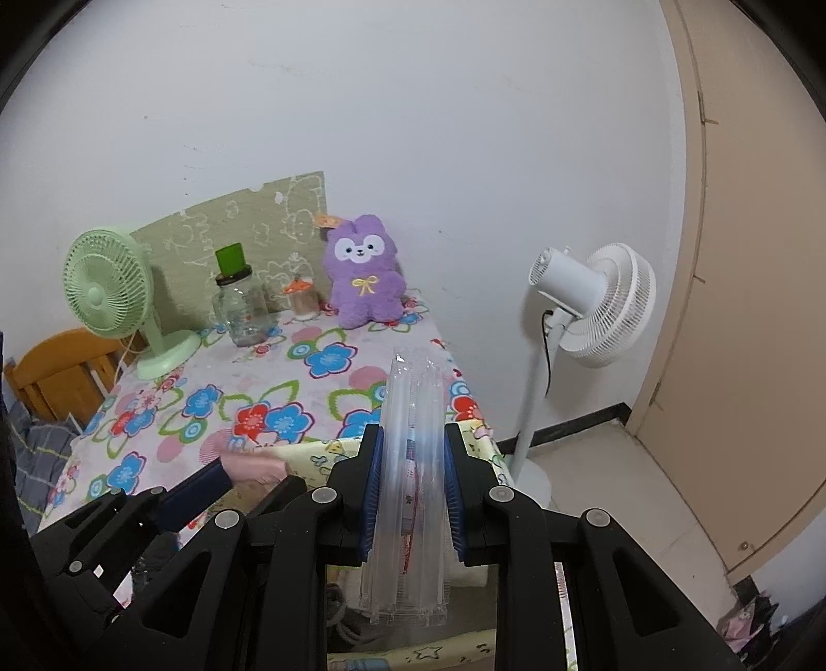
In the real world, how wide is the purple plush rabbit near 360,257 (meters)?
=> 0.12 m
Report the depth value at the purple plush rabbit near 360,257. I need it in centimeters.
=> 54 cm
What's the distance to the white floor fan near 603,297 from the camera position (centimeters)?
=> 56 cm
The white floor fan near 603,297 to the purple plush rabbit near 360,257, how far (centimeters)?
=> 49 cm
